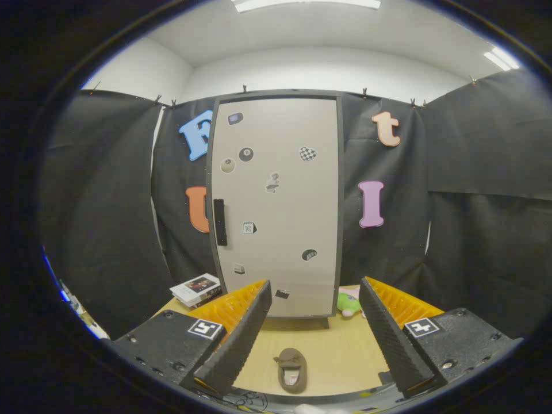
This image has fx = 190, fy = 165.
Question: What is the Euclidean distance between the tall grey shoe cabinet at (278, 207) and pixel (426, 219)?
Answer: Approximately 42.0 in.

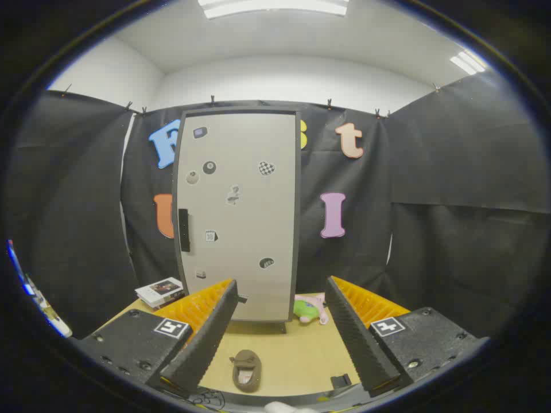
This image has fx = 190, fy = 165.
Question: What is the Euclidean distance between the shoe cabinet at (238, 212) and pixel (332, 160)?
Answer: Approximately 33.0 in.

